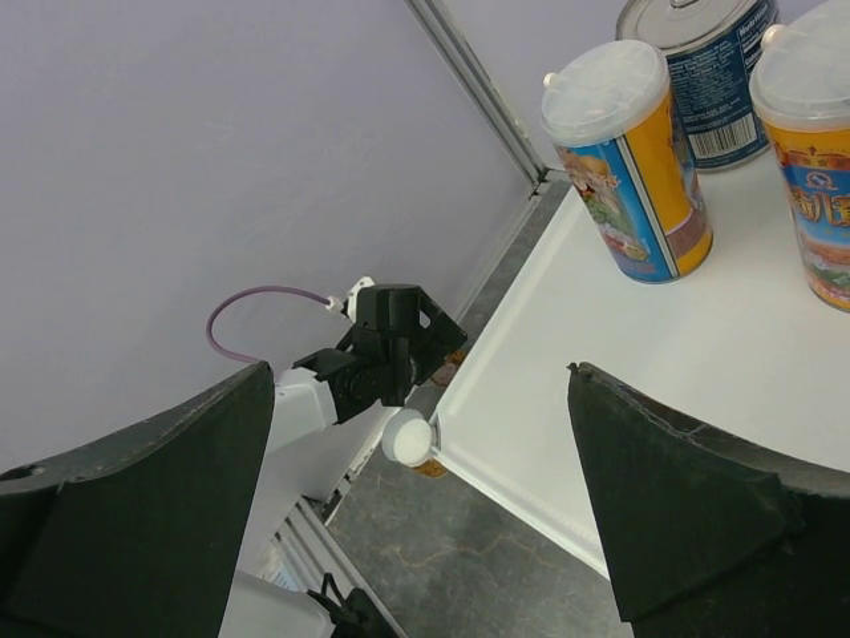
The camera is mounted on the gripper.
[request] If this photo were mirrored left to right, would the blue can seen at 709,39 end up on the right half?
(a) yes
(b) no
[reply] b
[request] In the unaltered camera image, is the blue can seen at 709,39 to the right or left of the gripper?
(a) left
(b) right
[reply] b
